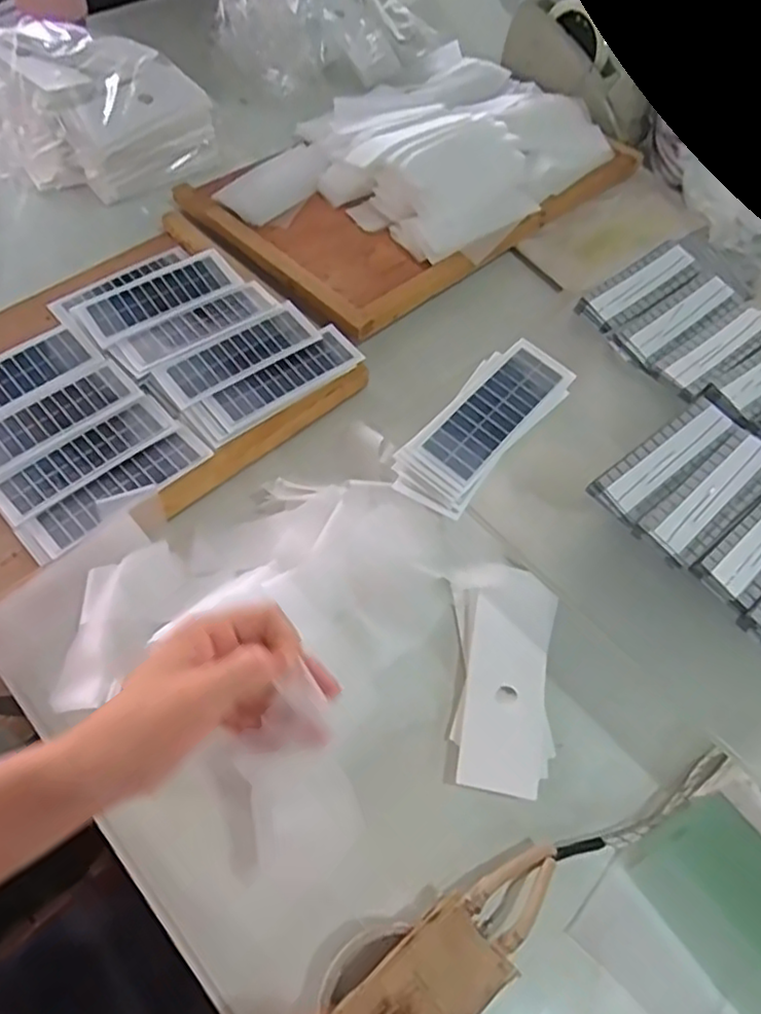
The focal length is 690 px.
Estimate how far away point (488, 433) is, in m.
0.48
